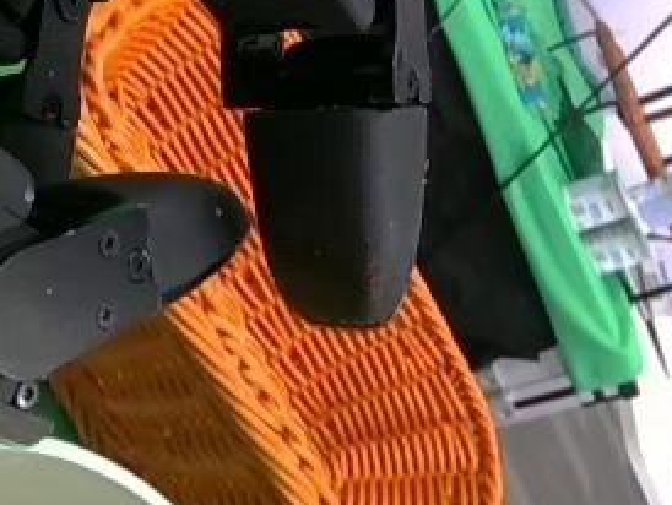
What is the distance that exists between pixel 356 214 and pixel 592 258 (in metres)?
0.912

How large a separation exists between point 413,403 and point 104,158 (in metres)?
0.269

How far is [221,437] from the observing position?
0.296 m

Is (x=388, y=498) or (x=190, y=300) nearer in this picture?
(x=190, y=300)

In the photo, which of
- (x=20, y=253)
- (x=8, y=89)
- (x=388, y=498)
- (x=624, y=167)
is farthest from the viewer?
(x=624, y=167)

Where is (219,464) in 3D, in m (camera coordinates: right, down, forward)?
(-0.036, 0.064, 0.306)

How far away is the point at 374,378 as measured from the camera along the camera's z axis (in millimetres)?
475

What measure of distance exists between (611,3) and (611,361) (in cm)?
114.6

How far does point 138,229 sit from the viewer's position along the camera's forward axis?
0.379 feet

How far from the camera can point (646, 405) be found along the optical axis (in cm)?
119.6

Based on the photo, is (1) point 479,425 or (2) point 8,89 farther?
(1) point 479,425

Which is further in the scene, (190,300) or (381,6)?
(190,300)

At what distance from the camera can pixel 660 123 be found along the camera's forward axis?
1.225 metres

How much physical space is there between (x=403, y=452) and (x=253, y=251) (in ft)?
0.405

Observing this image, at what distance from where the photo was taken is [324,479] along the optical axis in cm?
30.2

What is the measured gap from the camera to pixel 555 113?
3.427 ft

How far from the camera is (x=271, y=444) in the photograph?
0.283 meters

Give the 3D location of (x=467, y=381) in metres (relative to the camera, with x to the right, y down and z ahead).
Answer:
(0.064, 0.062, 0.489)

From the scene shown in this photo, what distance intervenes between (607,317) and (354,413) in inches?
23.04

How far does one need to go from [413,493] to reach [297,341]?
88 mm

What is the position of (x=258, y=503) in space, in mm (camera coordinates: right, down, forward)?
(-24, 76, 306)

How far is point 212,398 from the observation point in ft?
0.909

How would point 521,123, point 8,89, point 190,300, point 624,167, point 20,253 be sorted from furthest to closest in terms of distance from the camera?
point 624,167 → point 521,123 → point 190,300 → point 8,89 → point 20,253
